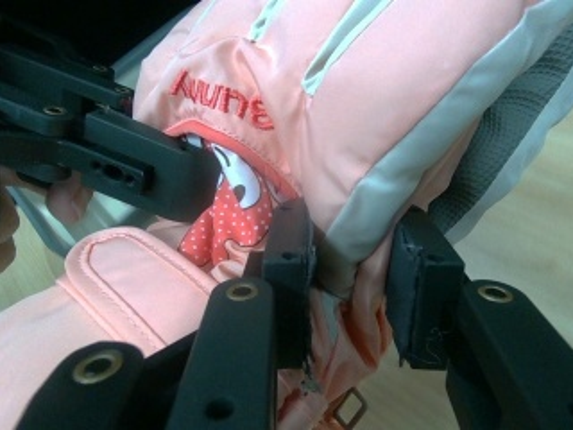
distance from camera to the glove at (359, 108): 7.6 cm.
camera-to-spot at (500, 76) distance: 6.6 cm.
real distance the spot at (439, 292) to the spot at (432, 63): 4.2 cm.
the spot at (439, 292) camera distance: 7.2 cm.
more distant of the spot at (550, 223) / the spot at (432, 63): The spot at (550, 223).
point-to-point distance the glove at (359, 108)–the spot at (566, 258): 22.8 cm.
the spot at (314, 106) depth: 8.4 cm.
